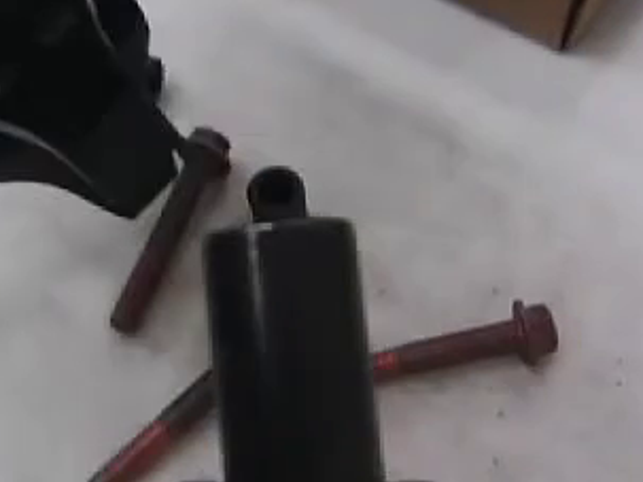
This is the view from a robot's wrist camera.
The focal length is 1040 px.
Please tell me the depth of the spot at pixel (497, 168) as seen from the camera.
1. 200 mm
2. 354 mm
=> 2.
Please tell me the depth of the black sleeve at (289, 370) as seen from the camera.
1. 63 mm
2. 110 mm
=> 2.
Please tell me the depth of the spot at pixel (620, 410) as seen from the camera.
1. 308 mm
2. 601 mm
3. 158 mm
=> 1.
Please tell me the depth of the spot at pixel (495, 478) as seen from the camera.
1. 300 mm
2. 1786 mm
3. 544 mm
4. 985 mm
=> 1.
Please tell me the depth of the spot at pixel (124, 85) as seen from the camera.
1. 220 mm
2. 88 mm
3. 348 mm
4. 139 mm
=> 1.
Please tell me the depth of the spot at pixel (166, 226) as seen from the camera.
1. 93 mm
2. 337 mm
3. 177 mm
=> 2.
